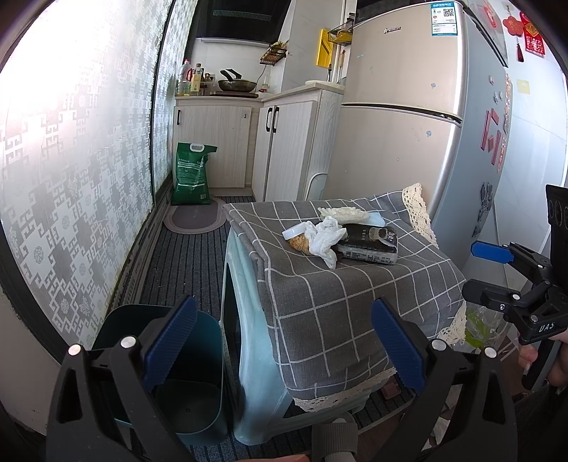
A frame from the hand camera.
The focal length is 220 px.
Q1. what is the distance from camera to the spot at pixel 357,338 minus the distance to the spot at pixel 379,311
(Unit: cm)
A1. 8

Q2. Estimate the distance between the camera and the spot at pixel 244,236. (Unit: cm)
A2. 23

Q3. Distance of the spot at pixel 114,141 from the lens in cm?
A3. 46

Q4. Work out how far the spot at pixel 370,63 is from the camera's viewpoint. (Unit: cm)
A4. 40

Q5. Camera-to-spot at pixel 371,292 range in cm?
A5. 19

